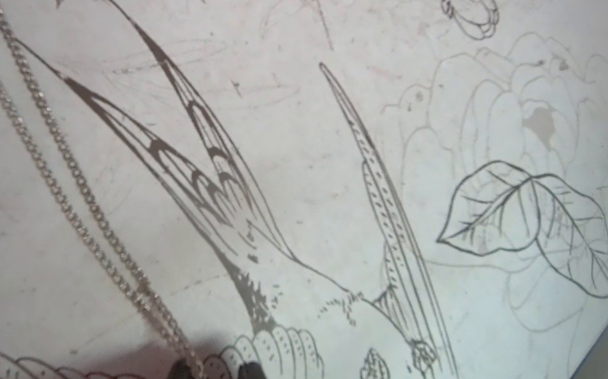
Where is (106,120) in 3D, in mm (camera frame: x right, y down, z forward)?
(-49, -16, 98)

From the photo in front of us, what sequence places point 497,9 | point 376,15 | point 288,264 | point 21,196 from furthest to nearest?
point 497,9, point 376,15, point 288,264, point 21,196

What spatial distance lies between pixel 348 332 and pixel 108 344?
0.060 m

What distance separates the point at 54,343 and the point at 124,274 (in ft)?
0.064

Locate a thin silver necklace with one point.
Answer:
(18, 114)

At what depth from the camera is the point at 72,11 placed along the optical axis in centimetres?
9.6

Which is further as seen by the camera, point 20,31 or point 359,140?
point 359,140

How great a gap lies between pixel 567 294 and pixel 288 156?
97mm

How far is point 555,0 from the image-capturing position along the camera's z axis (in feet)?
0.555

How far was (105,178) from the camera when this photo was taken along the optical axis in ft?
0.316

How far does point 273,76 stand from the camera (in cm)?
11.8

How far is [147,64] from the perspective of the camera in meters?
0.103

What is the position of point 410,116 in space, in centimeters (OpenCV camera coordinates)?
(3.0, -2.1, 13.6)

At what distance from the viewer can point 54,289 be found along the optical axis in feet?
0.294

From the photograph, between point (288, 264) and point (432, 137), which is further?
point (432, 137)

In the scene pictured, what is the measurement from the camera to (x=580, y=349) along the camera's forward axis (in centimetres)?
15.2

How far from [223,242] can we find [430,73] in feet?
0.269

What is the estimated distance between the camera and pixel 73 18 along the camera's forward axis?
0.096 m
